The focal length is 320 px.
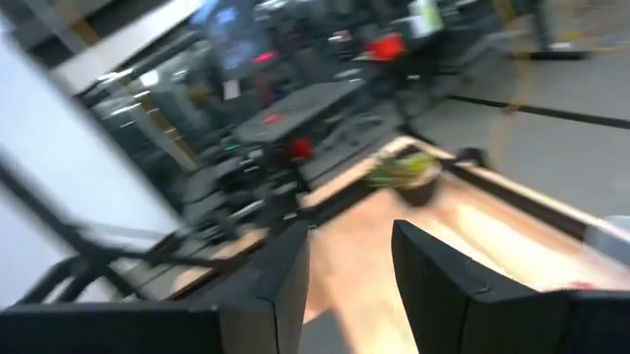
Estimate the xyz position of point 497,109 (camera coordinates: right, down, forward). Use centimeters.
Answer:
(138.4, -54.3, 248.4)

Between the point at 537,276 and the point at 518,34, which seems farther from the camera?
the point at 518,34

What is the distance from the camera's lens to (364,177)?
32.78 inches

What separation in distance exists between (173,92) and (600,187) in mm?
3971

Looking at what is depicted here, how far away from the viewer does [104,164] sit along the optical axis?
346.8cm

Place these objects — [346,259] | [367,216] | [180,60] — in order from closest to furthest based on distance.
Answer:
[346,259] < [367,216] < [180,60]

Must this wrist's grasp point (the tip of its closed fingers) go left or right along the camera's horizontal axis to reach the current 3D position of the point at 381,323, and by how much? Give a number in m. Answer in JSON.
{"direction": "right", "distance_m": 0.078}

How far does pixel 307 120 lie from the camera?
116.5 centimetres

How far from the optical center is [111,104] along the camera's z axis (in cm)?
380.8

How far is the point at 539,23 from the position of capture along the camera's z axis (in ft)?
9.041

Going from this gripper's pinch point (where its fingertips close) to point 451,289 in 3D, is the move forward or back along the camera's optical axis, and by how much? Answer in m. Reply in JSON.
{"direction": "back", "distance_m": 0.044}

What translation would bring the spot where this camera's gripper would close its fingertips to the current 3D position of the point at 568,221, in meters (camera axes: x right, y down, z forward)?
(0.328, 0.040, 0.323)

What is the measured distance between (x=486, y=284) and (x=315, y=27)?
3302 mm

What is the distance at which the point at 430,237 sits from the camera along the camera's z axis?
8.9cm

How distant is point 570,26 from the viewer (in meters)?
2.773

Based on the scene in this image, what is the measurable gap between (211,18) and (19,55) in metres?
3.299

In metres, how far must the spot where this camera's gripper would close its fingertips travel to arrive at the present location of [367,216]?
0.606

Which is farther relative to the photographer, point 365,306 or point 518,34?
point 518,34

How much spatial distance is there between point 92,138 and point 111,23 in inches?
53.06

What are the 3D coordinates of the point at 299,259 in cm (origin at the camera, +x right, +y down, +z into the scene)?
(-0.5, 2.0, 8.2)

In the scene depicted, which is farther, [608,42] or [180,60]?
[180,60]

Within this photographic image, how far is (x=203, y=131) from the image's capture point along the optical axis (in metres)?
3.976

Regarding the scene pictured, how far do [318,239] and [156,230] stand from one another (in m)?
3.437

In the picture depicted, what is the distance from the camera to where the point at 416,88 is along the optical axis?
3.435 metres

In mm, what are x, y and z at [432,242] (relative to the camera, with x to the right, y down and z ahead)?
(30, 17, 85)

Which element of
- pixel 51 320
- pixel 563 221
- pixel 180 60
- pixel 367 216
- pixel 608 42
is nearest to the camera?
pixel 51 320

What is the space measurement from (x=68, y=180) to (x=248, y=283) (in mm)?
3841
